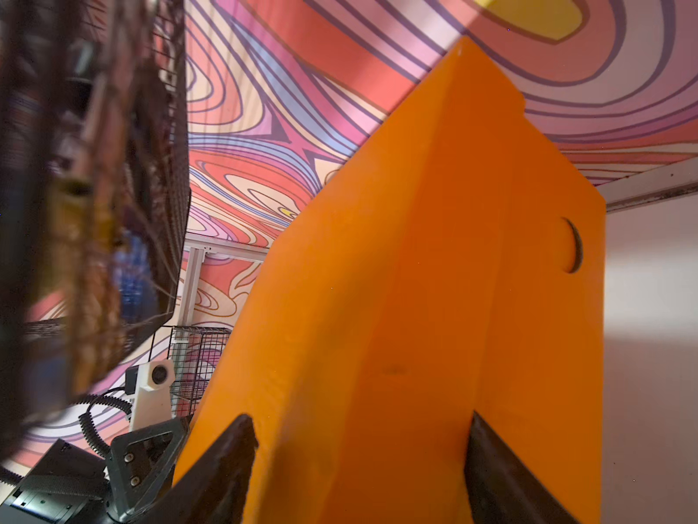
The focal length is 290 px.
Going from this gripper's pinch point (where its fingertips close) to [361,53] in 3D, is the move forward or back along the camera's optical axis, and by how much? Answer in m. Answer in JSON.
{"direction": "forward", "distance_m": 0.116}

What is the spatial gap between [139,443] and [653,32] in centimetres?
51.9

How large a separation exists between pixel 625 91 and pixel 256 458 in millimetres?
307

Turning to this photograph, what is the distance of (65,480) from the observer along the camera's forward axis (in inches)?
13.12

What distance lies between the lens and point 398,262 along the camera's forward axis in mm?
88

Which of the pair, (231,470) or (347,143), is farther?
(347,143)

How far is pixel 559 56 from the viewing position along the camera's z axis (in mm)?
184

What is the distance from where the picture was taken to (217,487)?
64mm

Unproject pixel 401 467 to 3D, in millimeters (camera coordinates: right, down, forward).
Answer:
(14, 52, 79)

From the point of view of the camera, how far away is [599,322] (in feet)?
0.445

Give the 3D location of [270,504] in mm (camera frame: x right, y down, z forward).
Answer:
(-23, 65, 86)

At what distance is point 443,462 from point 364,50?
23.1 centimetres

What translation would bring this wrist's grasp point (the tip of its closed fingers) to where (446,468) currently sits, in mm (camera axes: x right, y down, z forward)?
(23, 5, -12)

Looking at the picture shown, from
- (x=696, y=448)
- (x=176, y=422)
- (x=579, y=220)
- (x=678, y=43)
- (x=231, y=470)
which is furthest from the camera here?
(x=176, y=422)

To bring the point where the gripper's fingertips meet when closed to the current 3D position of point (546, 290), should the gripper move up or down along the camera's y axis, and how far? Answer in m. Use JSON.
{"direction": "up", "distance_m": 0.039}

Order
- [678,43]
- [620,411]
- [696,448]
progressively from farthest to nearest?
[620,411], [696,448], [678,43]

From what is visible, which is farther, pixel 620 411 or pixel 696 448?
pixel 620 411

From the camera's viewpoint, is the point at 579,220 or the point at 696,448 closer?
the point at 579,220

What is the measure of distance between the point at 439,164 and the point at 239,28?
0.650 feet

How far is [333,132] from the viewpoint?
0.305 meters

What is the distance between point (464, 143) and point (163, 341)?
2.626ft

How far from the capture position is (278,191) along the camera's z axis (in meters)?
0.460

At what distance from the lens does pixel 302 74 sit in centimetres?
23.9

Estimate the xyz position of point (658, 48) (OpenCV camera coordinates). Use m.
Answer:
(0.191, -0.122, 0.172)

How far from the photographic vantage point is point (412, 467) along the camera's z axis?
0.080 metres

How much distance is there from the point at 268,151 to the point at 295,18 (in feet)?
0.564

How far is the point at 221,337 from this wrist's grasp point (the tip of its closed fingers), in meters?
0.767
